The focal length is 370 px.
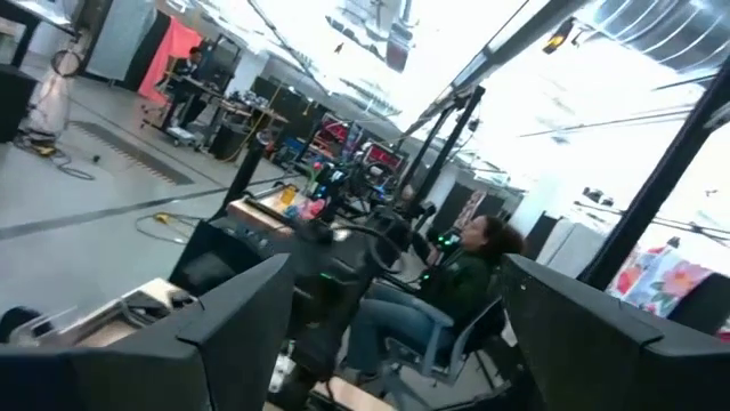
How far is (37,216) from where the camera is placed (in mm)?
2342

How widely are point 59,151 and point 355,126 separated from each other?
327.8cm

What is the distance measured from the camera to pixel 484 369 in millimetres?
3579

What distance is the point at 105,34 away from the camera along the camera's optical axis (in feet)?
16.229

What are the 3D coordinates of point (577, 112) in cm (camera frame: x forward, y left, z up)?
(400.7, -229.8, 105.1)

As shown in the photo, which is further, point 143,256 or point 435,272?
point 143,256

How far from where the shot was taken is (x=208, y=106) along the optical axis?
17.424 ft

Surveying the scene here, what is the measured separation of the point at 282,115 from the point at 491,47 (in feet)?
11.200

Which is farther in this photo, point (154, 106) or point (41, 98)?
point (154, 106)

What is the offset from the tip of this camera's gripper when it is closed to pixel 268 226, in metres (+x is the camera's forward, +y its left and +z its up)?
(1.617, 0.472, -0.065)

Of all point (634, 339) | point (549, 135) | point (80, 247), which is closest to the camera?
point (634, 339)

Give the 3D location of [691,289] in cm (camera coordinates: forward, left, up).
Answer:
(225.4, -200.1, -49.8)

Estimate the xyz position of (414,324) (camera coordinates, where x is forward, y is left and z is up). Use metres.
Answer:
(2.180, -0.278, -0.685)

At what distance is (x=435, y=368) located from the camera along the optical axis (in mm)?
2161

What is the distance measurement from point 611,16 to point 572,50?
1094 mm

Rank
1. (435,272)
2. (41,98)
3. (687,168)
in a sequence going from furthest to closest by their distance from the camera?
(41,98), (435,272), (687,168)

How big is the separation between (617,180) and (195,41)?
5.710 meters

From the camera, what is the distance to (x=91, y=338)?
0.619 m

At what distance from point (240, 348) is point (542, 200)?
5099 mm

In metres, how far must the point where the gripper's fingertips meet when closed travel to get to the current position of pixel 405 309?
2.201

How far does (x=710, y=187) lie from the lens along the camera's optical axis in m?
3.099

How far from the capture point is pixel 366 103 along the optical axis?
5.198 metres

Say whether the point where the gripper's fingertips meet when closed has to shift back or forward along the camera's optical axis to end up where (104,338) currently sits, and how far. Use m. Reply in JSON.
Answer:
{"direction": "forward", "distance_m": 0.523}

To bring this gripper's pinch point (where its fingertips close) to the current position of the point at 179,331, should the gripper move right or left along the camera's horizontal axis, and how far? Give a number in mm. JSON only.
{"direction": "left", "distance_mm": 42}

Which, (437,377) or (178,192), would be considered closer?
(437,377)

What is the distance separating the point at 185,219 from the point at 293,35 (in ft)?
10.520

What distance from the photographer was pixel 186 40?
5.150 metres
